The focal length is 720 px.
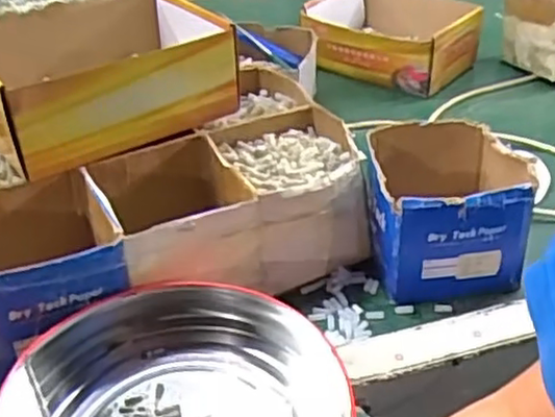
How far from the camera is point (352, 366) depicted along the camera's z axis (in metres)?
0.60

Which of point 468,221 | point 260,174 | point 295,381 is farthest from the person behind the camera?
point 260,174

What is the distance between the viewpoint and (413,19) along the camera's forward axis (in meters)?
1.26

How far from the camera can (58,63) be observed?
0.80 m

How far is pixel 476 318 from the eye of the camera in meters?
0.65

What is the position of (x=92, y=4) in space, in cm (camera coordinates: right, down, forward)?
(-19.8, -21.8, 77.4)

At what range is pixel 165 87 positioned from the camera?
678 mm

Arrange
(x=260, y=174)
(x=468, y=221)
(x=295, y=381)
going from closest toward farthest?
1. (x=295, y=381)
2. (x=468, y=221)
3. (x=260, y=174)

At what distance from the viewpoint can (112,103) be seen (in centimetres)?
66.5

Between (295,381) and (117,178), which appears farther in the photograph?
(117,178)

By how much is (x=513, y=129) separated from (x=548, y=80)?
159 mm

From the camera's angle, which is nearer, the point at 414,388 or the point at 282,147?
the point at 414,388

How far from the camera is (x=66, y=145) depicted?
0.67 m

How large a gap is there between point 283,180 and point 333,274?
4.23 inches

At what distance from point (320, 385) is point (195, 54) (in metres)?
0.32

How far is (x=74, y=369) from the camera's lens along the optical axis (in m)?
0.60

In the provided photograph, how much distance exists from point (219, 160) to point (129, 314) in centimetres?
16.2

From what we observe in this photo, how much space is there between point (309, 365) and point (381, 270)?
0.537 ft

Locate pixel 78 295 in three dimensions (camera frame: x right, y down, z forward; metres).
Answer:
(-0.158, 0.069, 0.576)

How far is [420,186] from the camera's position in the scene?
0.76 m

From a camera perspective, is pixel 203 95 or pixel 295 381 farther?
pixel 203 95

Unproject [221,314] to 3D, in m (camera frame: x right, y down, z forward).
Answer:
(-0.050, 0.094, 0.646)

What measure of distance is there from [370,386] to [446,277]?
13.5cm
